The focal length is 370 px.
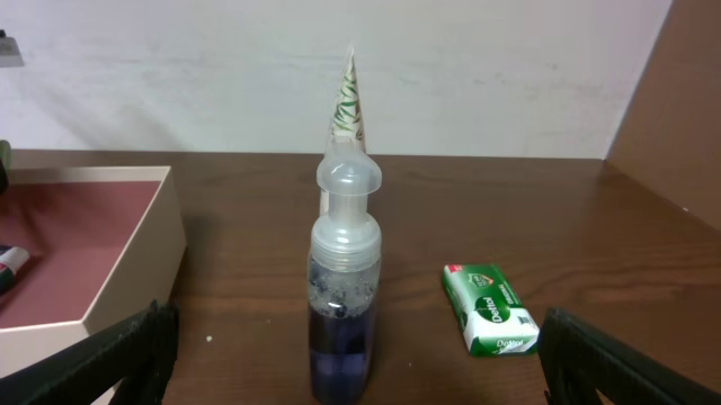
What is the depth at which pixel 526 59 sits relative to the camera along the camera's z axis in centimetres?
56.8

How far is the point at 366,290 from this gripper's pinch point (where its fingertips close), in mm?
108

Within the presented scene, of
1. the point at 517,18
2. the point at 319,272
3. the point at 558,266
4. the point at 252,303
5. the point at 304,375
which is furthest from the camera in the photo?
the point at 517,18

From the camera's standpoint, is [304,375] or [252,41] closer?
[304,375]

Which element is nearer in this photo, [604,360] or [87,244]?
[604,360]

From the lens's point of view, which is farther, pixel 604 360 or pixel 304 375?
pixel 304 375

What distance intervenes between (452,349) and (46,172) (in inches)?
15.00

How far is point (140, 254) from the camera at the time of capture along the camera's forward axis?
249 millimetres

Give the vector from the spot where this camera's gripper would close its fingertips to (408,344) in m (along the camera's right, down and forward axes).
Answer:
(0.042, 0.082, 0.200)

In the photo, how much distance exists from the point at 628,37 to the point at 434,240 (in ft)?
1.556

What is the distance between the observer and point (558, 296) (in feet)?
1.162

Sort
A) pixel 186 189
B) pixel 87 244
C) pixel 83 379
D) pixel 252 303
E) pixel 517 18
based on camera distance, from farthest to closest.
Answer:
1. pixel 517 18
2. pixel 186 189
3. pixel 87 244
4. pixel 252 303
5. pixel 83 379

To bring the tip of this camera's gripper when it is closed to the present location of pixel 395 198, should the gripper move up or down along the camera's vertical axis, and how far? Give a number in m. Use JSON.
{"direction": "up", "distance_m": 0.038}

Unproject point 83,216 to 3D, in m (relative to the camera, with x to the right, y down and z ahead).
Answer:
(-0.259, 0.015, 0.343)

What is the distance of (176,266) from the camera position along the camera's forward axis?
340 mm

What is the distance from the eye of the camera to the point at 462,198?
51.3 centimetres

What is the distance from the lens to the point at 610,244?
439 millimetres

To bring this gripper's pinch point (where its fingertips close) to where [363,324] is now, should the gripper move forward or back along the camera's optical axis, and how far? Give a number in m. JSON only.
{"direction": "forward", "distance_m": 0.118}

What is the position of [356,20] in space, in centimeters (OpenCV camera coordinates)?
(-0.1, -25.4, 51.3)

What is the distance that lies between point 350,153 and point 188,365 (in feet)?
0.685

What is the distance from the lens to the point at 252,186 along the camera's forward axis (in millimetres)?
507

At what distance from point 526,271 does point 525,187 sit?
214mm

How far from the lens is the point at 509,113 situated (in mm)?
613

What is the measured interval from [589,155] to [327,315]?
26.36 inches

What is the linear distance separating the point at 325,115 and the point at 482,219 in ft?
0.951

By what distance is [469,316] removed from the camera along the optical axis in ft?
0.962

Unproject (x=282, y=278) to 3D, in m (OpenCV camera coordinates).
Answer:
(-0.072, 0.075, 0.352)
